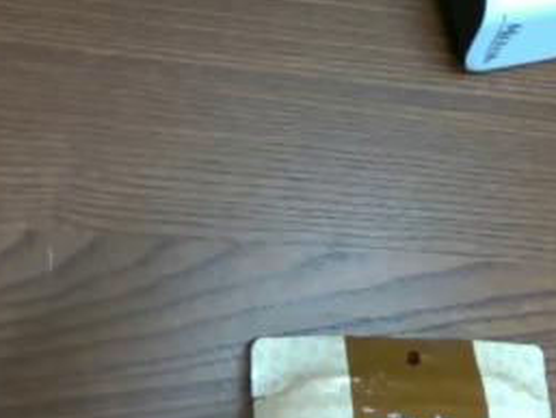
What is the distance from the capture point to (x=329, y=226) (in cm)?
35.6

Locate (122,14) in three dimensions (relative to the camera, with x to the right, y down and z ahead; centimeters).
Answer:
(-7.7, -9.7, 36.8)

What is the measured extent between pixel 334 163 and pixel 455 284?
0.292 ft

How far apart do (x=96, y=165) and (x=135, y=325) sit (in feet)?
0.259

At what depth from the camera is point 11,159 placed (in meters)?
0.344

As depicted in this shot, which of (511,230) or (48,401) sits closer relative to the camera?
(48,401)

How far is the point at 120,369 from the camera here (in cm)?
32.8

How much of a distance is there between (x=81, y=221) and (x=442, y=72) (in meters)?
0.204

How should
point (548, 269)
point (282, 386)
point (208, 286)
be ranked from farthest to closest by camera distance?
point (548, 269) → point (208, 286) → point (282, 386)

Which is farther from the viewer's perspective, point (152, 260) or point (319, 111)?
point (319, 111)

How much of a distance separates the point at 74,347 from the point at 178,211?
7.9 centimetres

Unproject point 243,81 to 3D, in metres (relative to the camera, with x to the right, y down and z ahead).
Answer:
(-0.016, -0.065, 0.368)

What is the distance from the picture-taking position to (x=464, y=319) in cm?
35.4

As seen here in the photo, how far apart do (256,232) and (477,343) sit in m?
0.124

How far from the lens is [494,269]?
362 mm

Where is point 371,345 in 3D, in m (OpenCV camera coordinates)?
(0.045, 0.065, 0.328)

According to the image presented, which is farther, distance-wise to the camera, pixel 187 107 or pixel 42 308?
pixel 187 107

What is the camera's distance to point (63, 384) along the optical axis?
323 millimetres

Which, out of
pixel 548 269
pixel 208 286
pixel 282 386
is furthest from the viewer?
pixel 548 269

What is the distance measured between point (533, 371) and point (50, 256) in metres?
0.243

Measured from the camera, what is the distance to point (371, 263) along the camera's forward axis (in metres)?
0.355

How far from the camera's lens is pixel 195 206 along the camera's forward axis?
1.148ft

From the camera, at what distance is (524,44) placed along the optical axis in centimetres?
36.3
